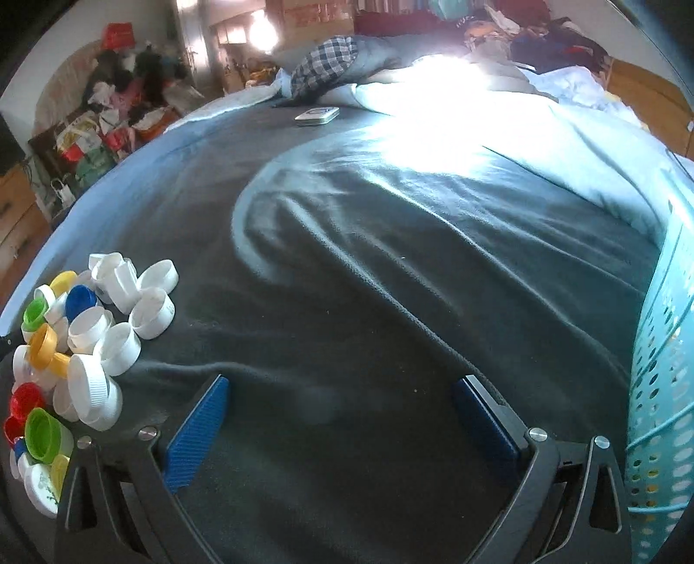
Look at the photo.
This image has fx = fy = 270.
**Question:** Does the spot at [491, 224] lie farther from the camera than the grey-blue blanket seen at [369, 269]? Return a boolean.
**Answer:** True

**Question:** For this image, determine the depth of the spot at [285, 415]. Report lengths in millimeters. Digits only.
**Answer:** 96

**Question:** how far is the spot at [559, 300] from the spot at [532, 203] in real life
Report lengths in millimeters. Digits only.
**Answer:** 137

